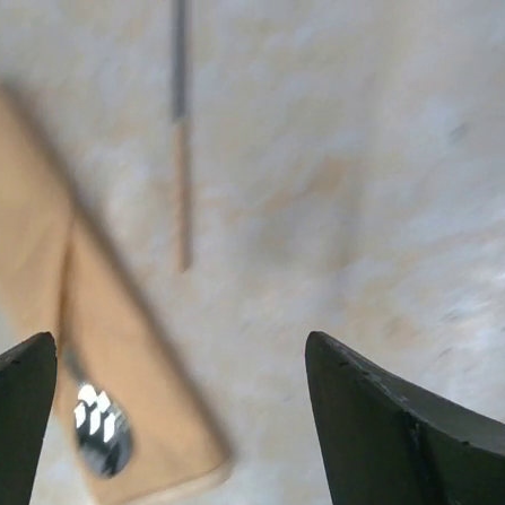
Prompt: Depth of the utensil @ (102, 424) from the viewer? No need to be exact.
Response: about 0.29m

Prompt: need to line the fingers up with the utensil @ (102, 424), which way, left or right?
Response: left

